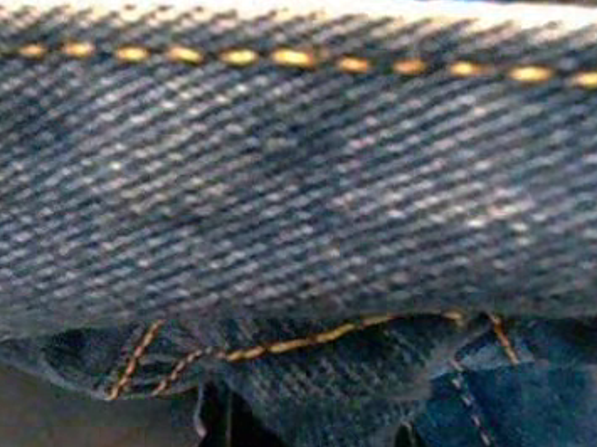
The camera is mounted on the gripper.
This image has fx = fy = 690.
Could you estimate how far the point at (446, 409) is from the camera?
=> 117 mm
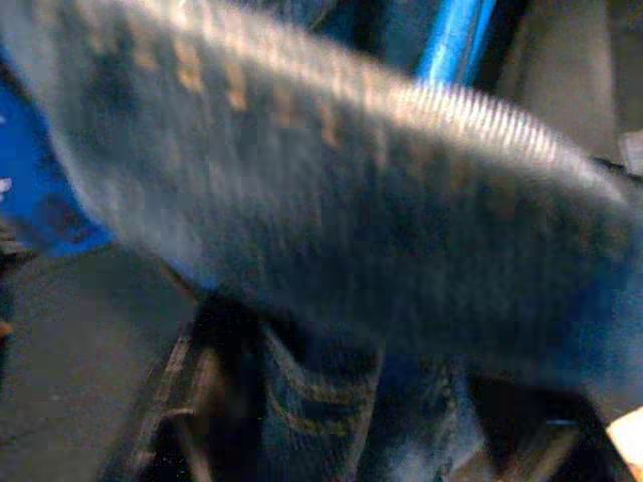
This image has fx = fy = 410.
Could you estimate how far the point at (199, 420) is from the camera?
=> 63 mm
